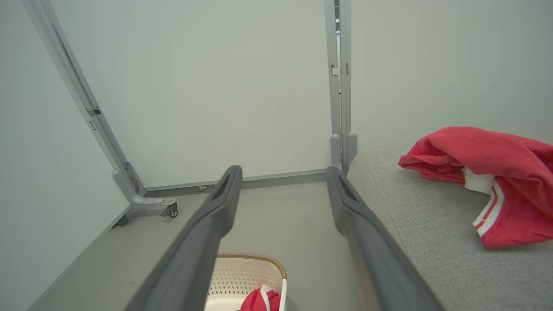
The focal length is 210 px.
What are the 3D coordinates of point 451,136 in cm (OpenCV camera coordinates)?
(23.1, -2.3, 27.2)

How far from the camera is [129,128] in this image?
0.922 meters

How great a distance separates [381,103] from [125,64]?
38.80 inches

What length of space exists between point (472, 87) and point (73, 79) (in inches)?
58.07

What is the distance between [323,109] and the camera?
83.0 centimetres

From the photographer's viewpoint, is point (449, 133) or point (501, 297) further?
point (449, 133)

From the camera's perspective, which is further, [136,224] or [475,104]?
[136,224]

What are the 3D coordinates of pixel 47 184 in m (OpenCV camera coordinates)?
(-0.719, 0.096, 0.635)

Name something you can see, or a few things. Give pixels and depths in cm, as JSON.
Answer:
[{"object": "seat", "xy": [426, 224], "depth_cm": 28.2}, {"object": "basket", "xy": [242, 269], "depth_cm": 53.4}]

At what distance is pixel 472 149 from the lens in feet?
0.791

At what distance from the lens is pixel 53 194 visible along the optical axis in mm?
650

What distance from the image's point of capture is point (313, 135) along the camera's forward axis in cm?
88.0

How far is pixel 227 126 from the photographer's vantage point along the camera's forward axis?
893mm

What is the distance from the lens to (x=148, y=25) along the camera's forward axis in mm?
732

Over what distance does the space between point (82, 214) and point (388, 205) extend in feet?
3.172

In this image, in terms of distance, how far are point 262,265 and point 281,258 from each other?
0.175 metres

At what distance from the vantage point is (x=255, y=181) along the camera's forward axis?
1099 millimetres

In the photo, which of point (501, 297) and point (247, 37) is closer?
point (501, 297)
